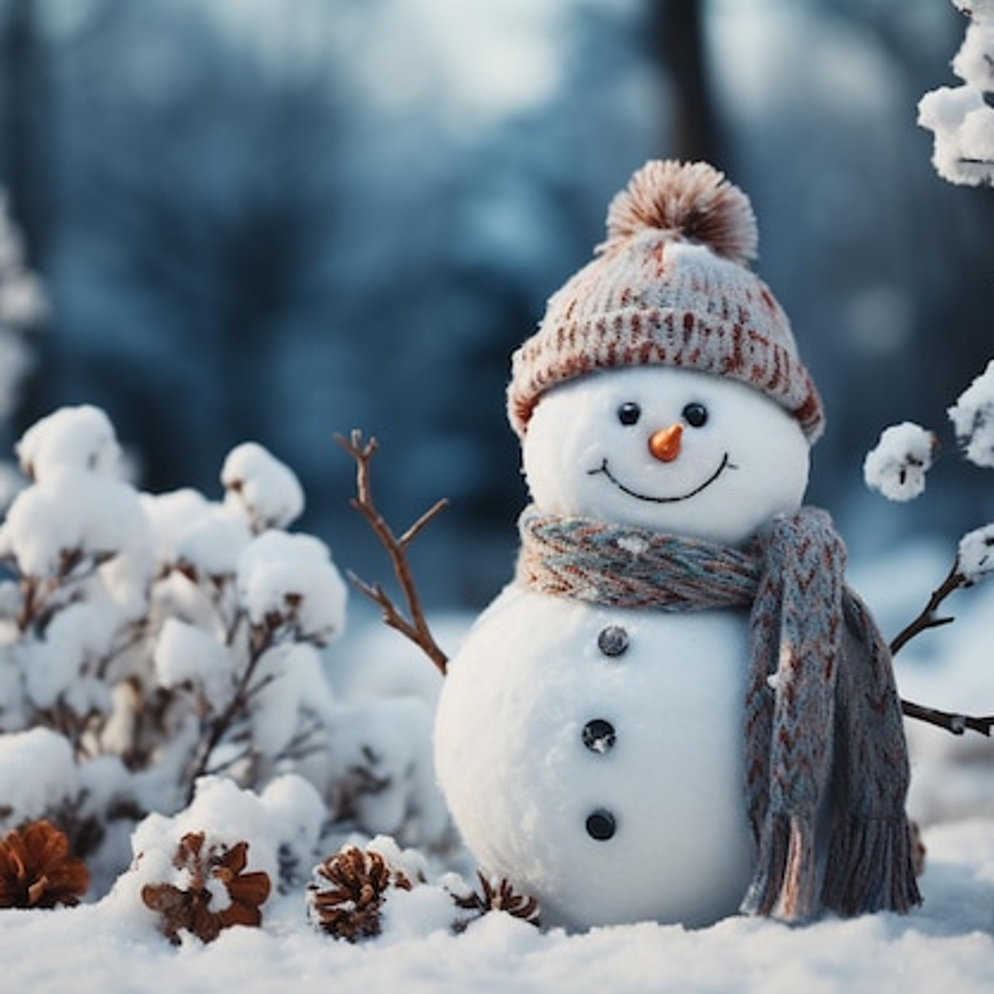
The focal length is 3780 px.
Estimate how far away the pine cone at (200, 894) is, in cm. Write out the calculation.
Opposite edges: (141, 888), (272, 888)
Physical span ~ 6.2 cm
Span in pixels = 272 - 141 = 131 px
Depth = focal length * physical span / span in pixels = 3780 * 6.2 / 131 = 178.9 cm
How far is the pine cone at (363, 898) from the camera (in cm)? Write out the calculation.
Opposite edges: (382, 852), (325, 933)
Physical span ~ 4.6 cm
Span in pixels = sqrt((382 - 325)**2 + (933 - 852)**2) = 99 px
Depth = focal length * physical span / span in pixels = 3780 * 4.6 / 99 = 175.6 cm
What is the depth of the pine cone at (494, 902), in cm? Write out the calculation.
Opposite edges: (454, 904), (536, 900)
Physical span ~ 3.9 cm
Span in pixels = sqrt((536 - 454)**2 + (904 - 900)**2) = 82 px
Depth = focal length * physical span / span in pixels = 3780 * 3.9 / 82 = 179.8 cm
